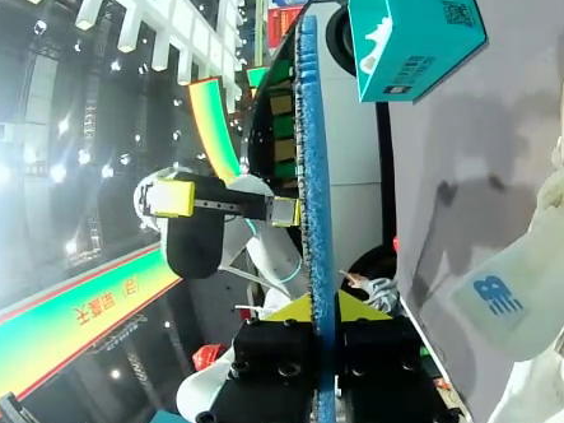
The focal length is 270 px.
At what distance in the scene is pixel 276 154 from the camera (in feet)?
9.188

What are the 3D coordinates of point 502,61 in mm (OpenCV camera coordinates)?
(259, -182, 207)

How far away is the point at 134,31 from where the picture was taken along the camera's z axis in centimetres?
436.6

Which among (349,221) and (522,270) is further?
(349,221)

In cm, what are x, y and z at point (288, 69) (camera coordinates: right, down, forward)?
(2.4, -147.8, 255.8)

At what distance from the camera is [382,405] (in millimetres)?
55

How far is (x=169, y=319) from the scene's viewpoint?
5.926m

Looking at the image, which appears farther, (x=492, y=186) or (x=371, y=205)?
(x=371, y=205)

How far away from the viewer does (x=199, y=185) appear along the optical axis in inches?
10.88

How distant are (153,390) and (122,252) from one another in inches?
130.92

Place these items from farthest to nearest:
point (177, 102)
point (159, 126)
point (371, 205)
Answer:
point (177, 102)
point (159, 126)
point (371, 205)

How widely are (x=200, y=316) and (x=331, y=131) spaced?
6.237m

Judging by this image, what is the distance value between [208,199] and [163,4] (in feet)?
25.056

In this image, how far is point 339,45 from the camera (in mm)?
2347

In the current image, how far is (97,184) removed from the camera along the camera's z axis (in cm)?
439.4

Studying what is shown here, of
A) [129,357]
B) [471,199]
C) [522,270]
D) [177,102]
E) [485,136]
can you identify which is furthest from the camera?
[177,102]

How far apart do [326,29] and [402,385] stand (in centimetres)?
298.6

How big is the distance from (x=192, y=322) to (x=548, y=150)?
25.363 ft

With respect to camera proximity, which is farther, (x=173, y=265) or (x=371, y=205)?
(x=371, y=205)

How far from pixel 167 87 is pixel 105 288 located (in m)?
4.867

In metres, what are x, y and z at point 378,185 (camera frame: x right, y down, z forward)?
(0.937, -0.253, 2.505)

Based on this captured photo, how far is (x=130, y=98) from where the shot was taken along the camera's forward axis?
4.933 m

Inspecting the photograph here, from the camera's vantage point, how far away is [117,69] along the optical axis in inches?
174.68
